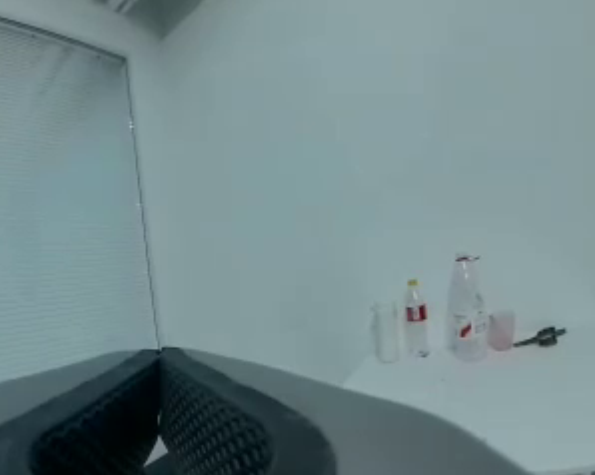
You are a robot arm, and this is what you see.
I need the actual distance from the point at (268, 140) to the point at (384, 190), not the on-screen one. [m] Round it. 0.53 m
The point at (124, 160) to the point at (24, 240), how far in m? Round it. 0.63 m
in the picture how much farther away the point at (268, 140) is than the point at (106, 242)
[m] Round it. 0.22 m
For this image, determine the depth of the point at (80, 170). [m] Round it. 1.02 m
Can you tell how far the point at (338, 188) is from the camera in m? Round it. 1.20 m
what is distance of the point at (384, 190) to the camera
[m] Round it. 1.13 m
Between the point at (80, 170) and the point at (338, 188), how far is it in m? Round it. 1.07 m
